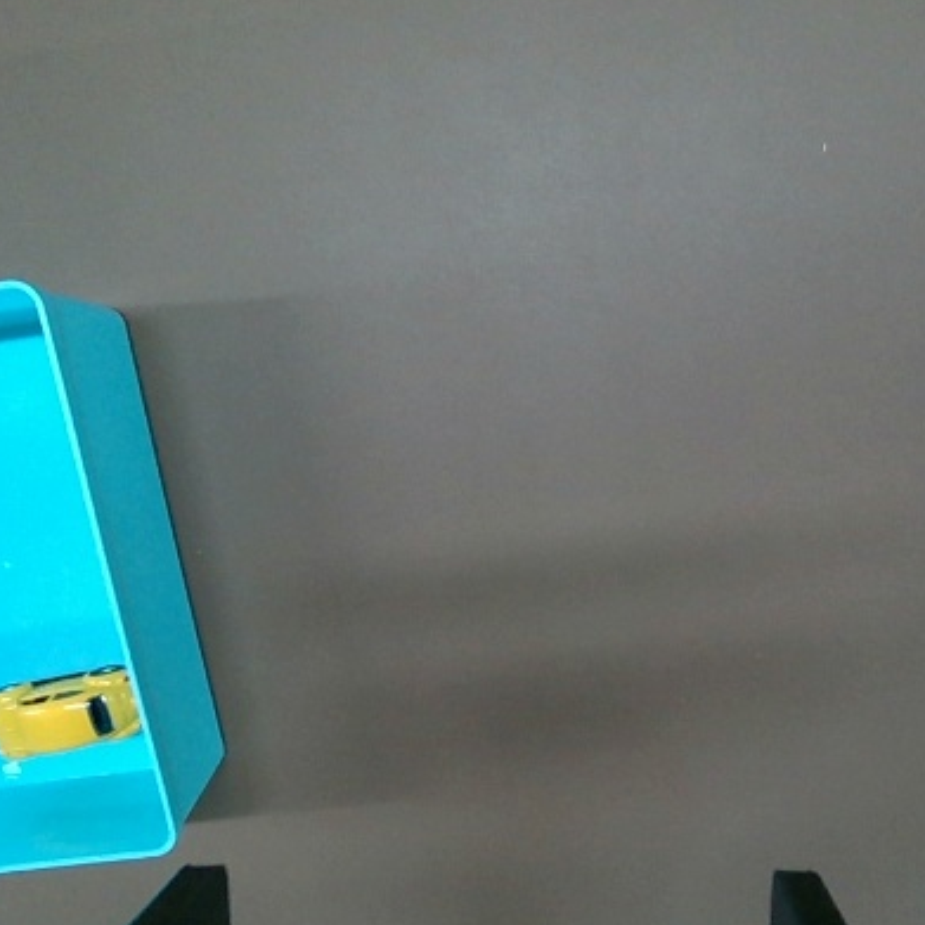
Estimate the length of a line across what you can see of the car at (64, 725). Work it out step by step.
Physical span ≈ 4.5 cm
Endpoints: (56, 681), (69, 750)
Apparent span = √((69 - 56)² + (750 - 681)²) = 70 px
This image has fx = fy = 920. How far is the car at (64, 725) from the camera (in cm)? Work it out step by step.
Depth = focal length · physical span / apparent span = 920 · 4.5 / 70 = 59.1 cm
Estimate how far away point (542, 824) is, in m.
0.627
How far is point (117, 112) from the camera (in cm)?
52.6
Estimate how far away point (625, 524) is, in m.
0.578
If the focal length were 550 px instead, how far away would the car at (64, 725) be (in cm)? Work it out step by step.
Depth = focal length · physical span / apparent span = 550 · 4.5 / 70 = 35.4 cm
